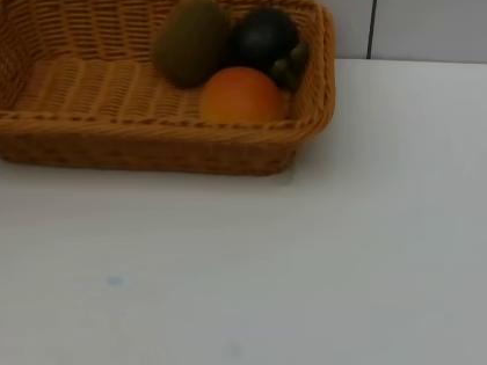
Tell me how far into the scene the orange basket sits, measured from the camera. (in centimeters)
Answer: Approximately 70.2 cm.
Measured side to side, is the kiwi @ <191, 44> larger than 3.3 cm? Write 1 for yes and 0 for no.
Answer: 1
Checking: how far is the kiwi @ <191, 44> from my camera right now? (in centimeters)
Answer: Approximately 65.4 cm.
